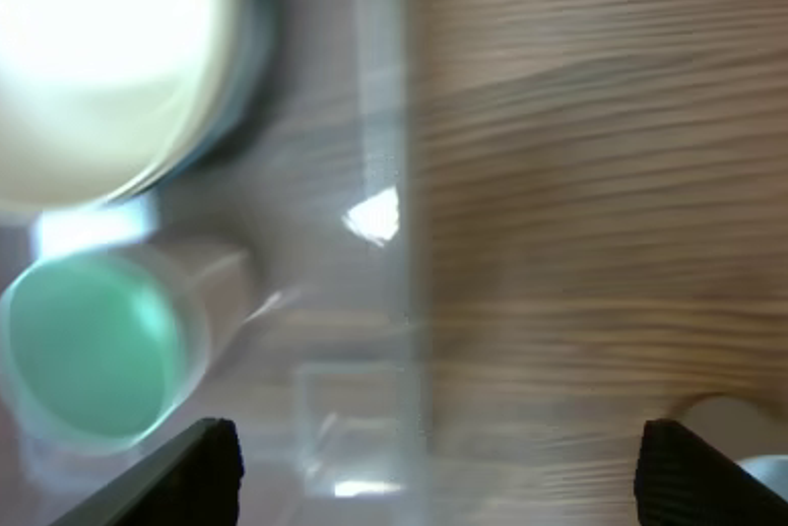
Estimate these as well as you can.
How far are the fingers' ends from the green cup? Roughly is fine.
8 in.
